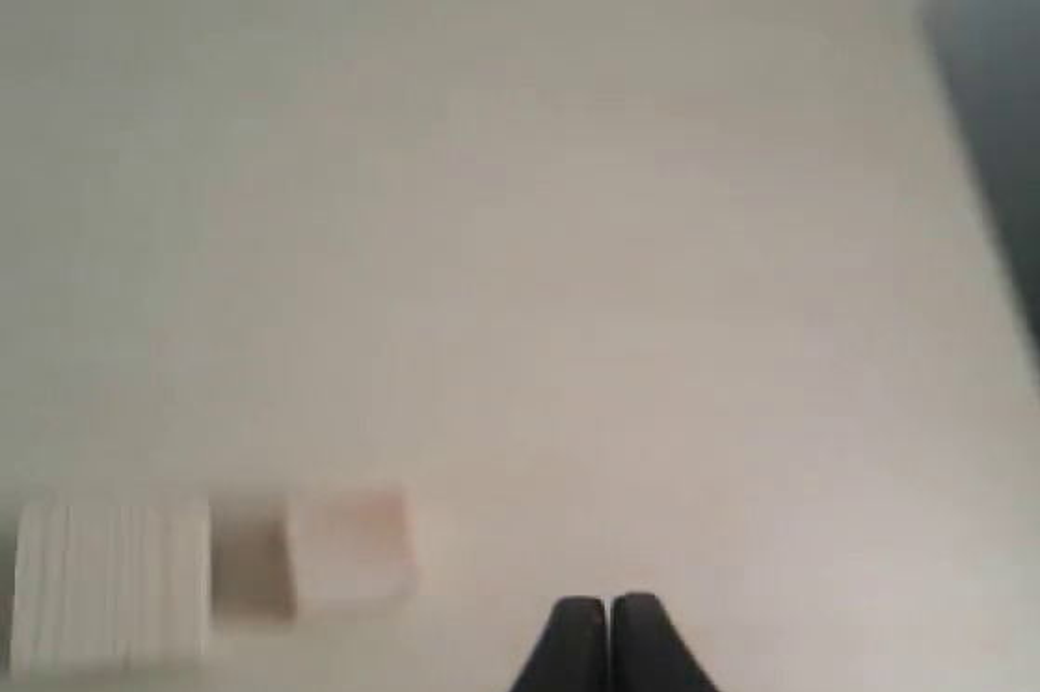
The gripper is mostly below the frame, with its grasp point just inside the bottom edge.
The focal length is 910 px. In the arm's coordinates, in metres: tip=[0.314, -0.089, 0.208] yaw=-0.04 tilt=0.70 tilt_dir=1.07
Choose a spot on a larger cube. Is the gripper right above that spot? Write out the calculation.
Larger cube: at (112, 583)
Spot straight below the gripper: (356, 658)
Gap right in the image ≈ -0.076 m
Gap up in the image ≈ 0.021 m
Image right, in the arm's axes = (cos(yaw), sin(yaw)) = (cos(-0.04), sin(-0.04)) = (0.999, -0.040)
Image up, in the arm's axes = (-sin(yaw), cos(yaw)) = (0.040, 0.999)
Move = gap right · image right + gap up · image up = -0.076 · (0.999, -0.040) + 0.021 · (0.040, 0.999) = (-0.075, 0.024) m
Target = tip + move = (0.314, -0.089) + (-0.075, 0.024) = (0.239, -0.065) m
Length of the move = √((-0.075)² + 0.024²) = 0.079 m
Lined up (within 0.02 m)? 0.079 ≥ 0.02, so no
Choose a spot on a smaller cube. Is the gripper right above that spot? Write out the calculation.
Smaller cube: at (348, 551)
Spot straight below the gripper: (356, 658)
Gap right in the image ≈ -0.010 m
Gap up in the image ≈ 0.033 m
Image right, in the arm's axes = (cos(yaw), sin(yaw)) = (cos(-0.04), sin(-0.04)) = (0.999, -0.040)
Image up, in the arm's axes = (-sin(yaw), cos(yaw)) = (0.040, 0.999)
Move = gap right · image right + gap up · image up = -0.010 · (0.999, -0.040) + 0.033 · (0.040, 0.999) = (-0.009, 0.033) m
Target = tip + move = (0.314, -0.089) + (-0.009, 0.033) = (0.305, -0.056) m
Length of the move = √((-0.009)² + 0.033²) = 0.034 m
Lined up (within 0.02 m)? 0.034 ≥ 0.02, so no
